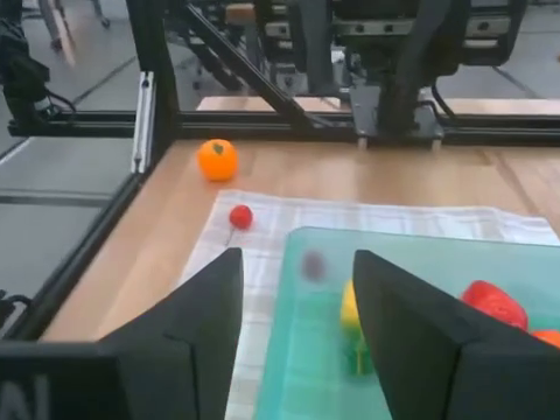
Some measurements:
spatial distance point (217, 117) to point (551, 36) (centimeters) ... 490
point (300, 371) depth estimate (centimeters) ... 28
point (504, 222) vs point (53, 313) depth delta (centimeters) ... 8
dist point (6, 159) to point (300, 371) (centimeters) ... 274
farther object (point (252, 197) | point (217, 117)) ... point (217, 117)
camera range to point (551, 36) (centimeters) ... 410
